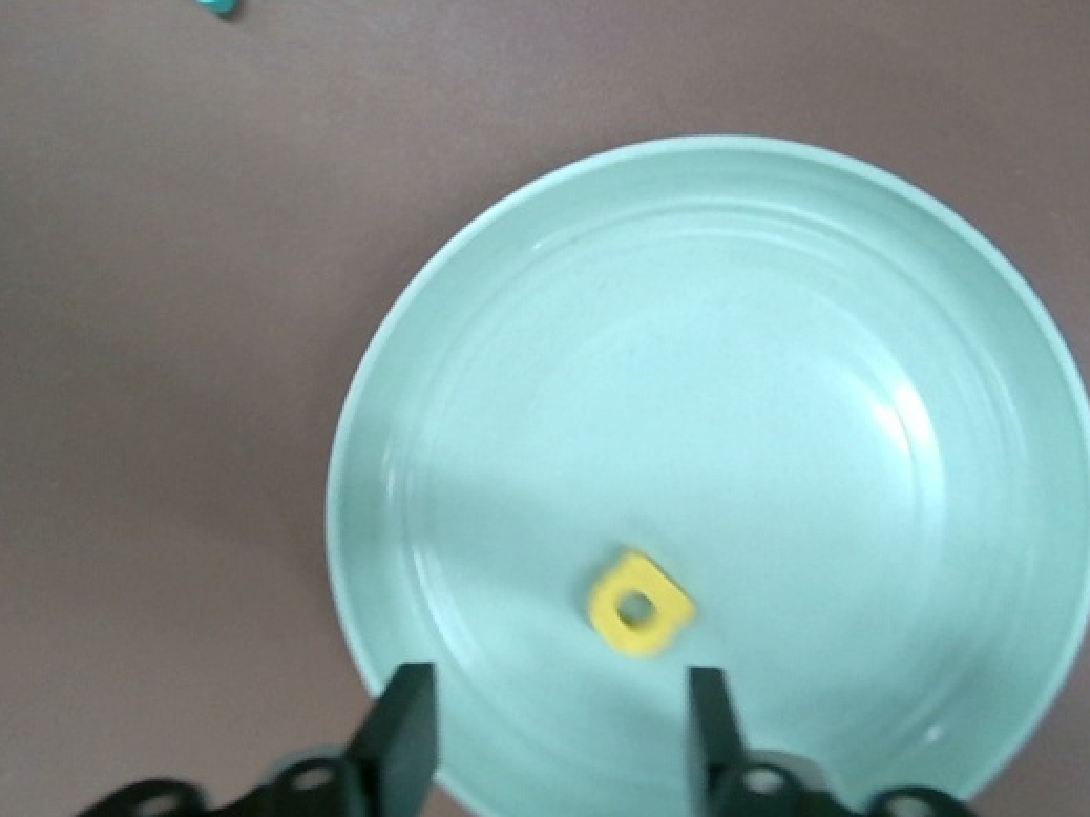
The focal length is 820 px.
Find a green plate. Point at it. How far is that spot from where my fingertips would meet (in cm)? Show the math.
Where the fingertips would meet: at (565, 712), depth ≈ 16.4 cm
Green plate: at (717, 496), depth ≈ 22.7 cm
Forward = object depth − fingertip depth = 22.7 − 16.4 = 6.3 cm
Right of the fingertips ≈ 3.8 cm
Down from the fingertips ≈ -3.8 cm
Total distance = √(forward² + right² + down²) = √(6.3² + 3.8² + (-3.8)²) = 8.3 cm
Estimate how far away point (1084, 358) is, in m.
0.23
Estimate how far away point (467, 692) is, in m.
0.23
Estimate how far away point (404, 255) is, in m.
0.23
